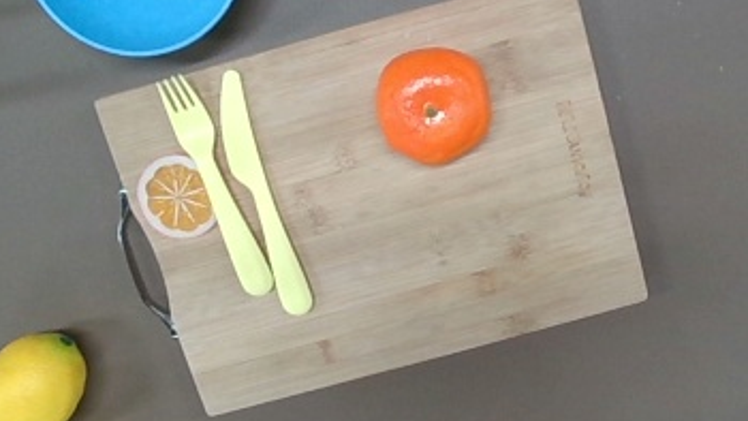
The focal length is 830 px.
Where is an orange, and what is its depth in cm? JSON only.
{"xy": [430, 88], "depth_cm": 49.9}
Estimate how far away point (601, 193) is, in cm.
57.0
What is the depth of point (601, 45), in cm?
56.5
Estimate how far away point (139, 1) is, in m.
0.529
